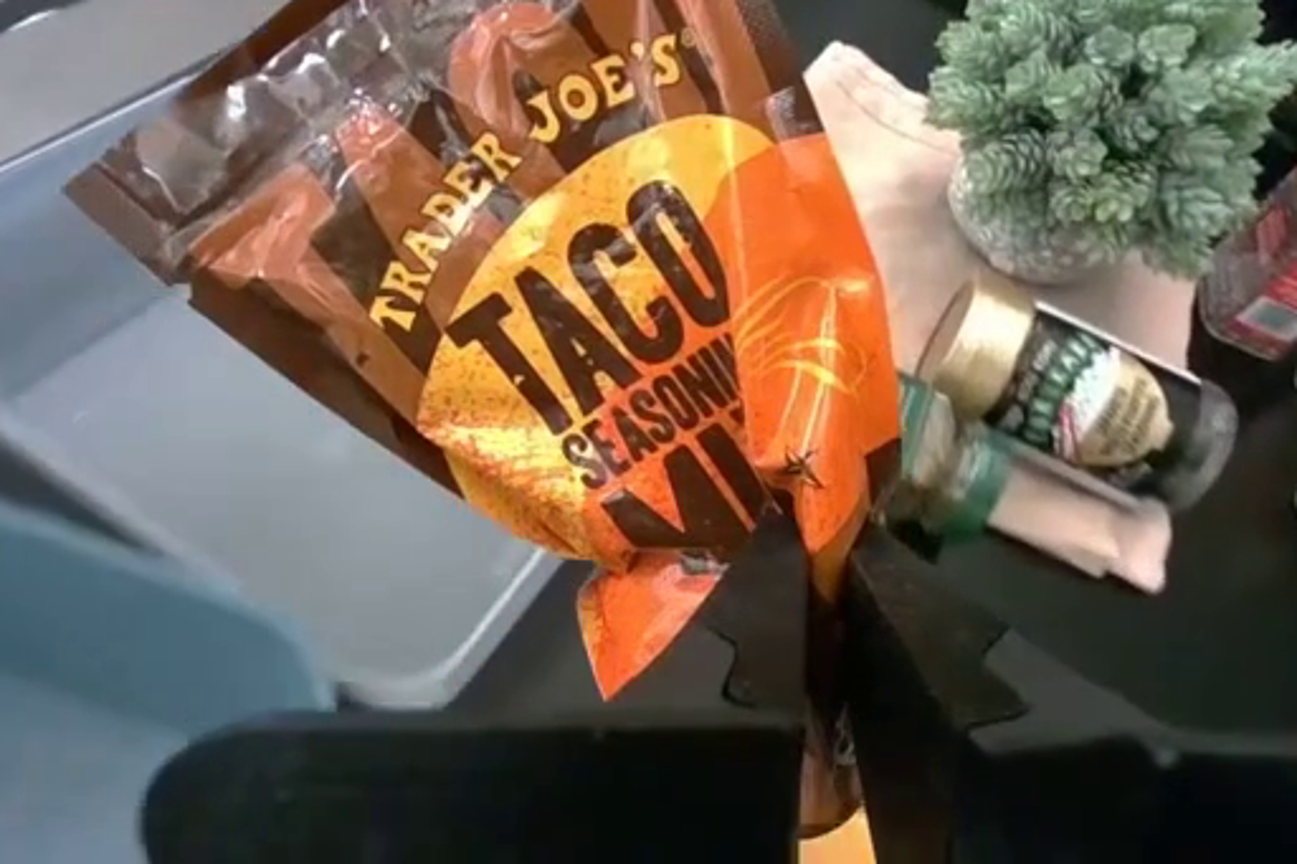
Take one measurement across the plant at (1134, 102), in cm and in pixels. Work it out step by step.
Real size ≈ 14.1 cm
Endpoints: (943, 61), (1267, 131)
Size in pixels = √((1267 - 943)² + (131 - 61)²) = 331 px
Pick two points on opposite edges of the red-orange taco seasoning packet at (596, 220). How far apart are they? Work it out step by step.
Real size ≈ 8.9 cm
Endpoints: (287, 8), (895, 426)
Size in pixels = √((895 - 287)² + (426 - 8)²) = 738 px
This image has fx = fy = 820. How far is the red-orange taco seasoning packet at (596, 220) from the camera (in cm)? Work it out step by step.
Distance from the camera = focal length · real size / size in pixels = 820 · 8.9 / 738 = 9.9 cm
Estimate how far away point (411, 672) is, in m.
0.24
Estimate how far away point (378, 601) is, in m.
0.25
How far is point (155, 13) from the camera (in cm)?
36.5
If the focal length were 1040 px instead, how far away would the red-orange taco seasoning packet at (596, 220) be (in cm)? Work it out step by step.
Distance from the camera = focal length · real size / size in pixels = 1040 · 8.9 / 738 = 12.5 cm
